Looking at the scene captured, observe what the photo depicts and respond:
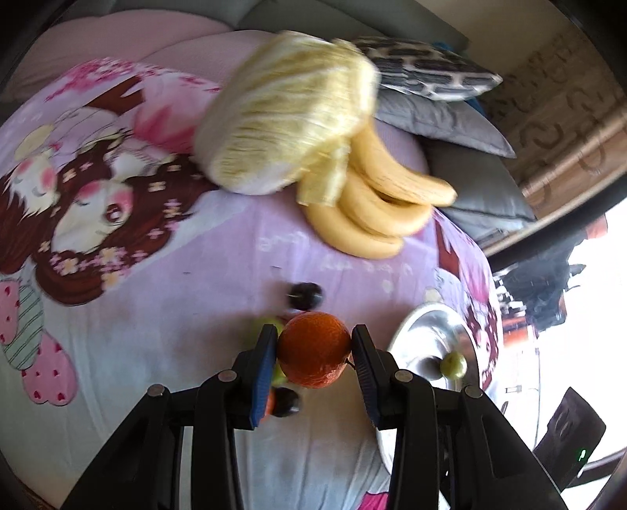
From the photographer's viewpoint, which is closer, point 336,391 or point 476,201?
point 336,391

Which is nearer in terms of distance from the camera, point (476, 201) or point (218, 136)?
point (218, 136)

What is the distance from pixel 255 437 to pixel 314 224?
207mm

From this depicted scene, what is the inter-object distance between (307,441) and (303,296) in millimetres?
131

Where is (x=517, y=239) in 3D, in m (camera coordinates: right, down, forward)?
(0.849, -0.124, 0.719)

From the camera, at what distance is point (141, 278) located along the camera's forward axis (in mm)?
156

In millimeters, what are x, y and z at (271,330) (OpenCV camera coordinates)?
(-20, 30, 117)

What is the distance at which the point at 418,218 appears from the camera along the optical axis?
0.894 feet

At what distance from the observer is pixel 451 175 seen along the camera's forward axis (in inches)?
18.27

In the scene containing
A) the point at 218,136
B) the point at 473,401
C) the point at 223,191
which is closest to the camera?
the point at 473,401

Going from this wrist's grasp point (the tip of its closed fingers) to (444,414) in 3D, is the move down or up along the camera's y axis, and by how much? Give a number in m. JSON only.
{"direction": "down", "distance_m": 0.017}

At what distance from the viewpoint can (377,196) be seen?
238 mm

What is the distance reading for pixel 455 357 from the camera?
264mm

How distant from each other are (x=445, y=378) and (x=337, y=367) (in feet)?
0.90

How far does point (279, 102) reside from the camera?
0.398ft

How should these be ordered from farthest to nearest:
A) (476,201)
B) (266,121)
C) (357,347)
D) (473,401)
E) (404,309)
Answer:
1. (476,201)
2. (404,309)
3. (266,121)
4. (357,347)
5. (473,401)

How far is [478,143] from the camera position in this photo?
421 mm

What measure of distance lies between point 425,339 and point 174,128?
1.364 feet

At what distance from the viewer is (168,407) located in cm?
6.1

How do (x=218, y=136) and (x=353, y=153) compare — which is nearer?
(x=218, y=136)

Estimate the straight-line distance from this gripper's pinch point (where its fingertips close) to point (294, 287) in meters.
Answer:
0.09

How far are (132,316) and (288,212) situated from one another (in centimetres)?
18.0

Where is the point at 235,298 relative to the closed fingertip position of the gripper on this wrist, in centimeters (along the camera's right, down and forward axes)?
(-6.4, -1.1, 6.1)

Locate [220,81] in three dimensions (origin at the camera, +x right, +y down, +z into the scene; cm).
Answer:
(-15.2, -31.3, 28.6)

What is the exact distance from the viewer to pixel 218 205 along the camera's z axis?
0.699 feet

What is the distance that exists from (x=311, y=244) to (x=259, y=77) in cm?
17.0

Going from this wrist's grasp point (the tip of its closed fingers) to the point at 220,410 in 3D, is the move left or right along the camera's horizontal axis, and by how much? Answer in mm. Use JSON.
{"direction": "left", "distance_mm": 29}
